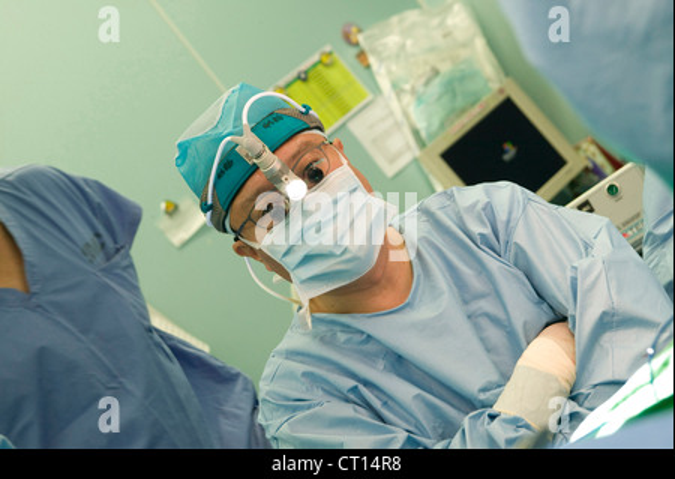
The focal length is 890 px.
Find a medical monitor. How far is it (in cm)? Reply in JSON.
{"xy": [504, 147], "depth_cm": 210.3}
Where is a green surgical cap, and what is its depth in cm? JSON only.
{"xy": [230, 125], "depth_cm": 129.7}
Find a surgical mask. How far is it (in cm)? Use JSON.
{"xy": [329, 234], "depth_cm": 125.4}
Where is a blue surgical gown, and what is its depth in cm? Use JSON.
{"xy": [467, 329], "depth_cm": 131.4}
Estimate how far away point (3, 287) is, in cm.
134.4
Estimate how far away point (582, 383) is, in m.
1.17
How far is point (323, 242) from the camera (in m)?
1.25
